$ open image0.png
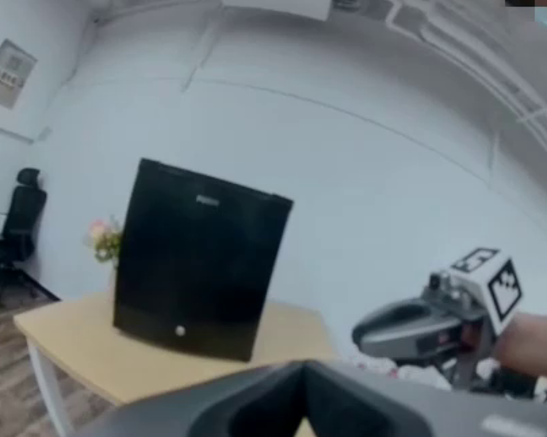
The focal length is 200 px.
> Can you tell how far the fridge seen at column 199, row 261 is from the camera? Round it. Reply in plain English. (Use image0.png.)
The fridge seen at column 199, row 261 sits 49 cm from the camera.
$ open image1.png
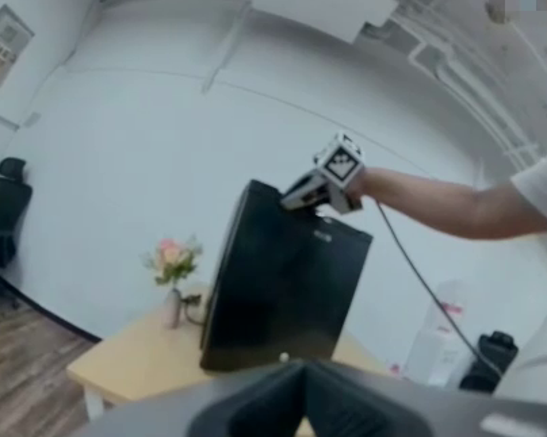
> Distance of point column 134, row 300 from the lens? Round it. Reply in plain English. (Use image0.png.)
The range from the camera to point column 134, row 300 is 46 cm.
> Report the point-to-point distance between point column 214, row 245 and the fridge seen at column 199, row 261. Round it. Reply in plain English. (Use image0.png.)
Straight-line distance, point column 214, row 245 to the fridge seen at column 199, row 261: 6 cm.
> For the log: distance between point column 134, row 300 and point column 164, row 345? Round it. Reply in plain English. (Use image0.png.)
The distance separating point column 134, row 300 and point column 164, row 345 is roughly 15 cm.
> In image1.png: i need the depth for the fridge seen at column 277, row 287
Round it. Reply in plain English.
The z-distance from the camera to the fridge seen at column 277, row 287 is 50 cm.
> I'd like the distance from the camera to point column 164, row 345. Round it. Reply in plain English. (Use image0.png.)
The photo places point column 164, row 345 at a depth of 48 cm.
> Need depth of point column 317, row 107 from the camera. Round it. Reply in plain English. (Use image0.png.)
Point column 317, row 107 appears at a camera distance of 139 cm.
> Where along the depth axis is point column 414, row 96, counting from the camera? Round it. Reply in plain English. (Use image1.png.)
The distance from the camera to point column 414, row 96 is 161 cm.
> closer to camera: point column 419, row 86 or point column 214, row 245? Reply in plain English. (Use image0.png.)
Between point column 419, row 86 and point column 214, row 245, the one closer to the camera is point column 214, row 245.
